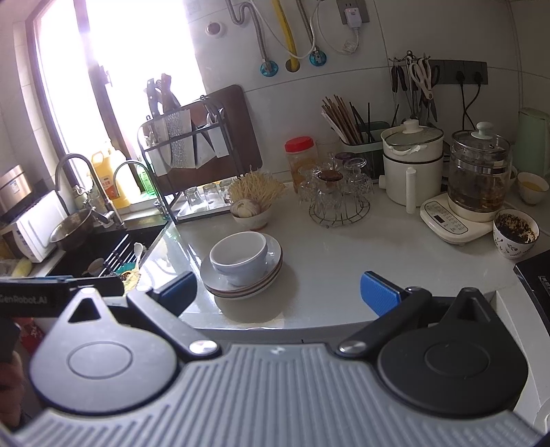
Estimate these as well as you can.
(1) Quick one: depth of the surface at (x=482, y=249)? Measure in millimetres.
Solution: That's 416 millimetres.
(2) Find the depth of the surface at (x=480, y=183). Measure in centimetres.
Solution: Close to 40.3 centimetres.
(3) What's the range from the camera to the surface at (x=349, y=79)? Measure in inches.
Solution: I'd estimate 27.7 inches.
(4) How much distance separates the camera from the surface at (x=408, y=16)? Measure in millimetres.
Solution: About 553 millimetres from the camera.
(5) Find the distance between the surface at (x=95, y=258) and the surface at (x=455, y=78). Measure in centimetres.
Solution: About 179.3 centimetres.
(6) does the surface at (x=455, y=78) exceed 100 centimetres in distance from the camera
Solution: Nope
